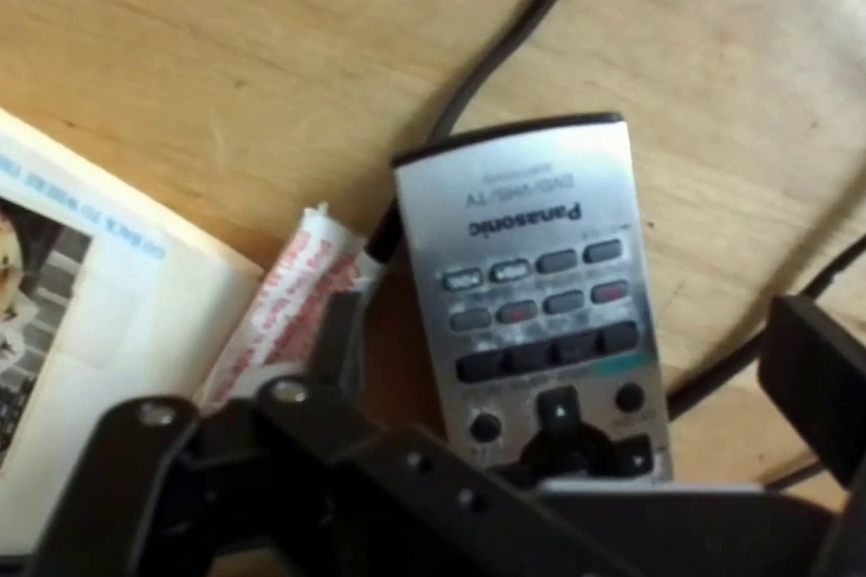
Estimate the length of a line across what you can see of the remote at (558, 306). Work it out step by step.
True size: about 4.9 cm
Opposite edges: (423, 325), (648, 294)
Apparent size = sqrt((648 - 423)^2 + (325 - 294)^2) = 227 px
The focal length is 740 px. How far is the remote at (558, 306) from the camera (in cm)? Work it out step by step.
Distance from the camera = focal length * true size / apparent size = 740 * 4.9 / 227 = 16.0 cm
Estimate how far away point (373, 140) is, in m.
0.179
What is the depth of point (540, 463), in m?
0.163
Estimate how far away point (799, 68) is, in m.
0.186
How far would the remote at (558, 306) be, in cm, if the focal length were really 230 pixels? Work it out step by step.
Distance from the camera = focal length * true size / apparent size = 230 * 4.9 / 227 = 5.0 cm
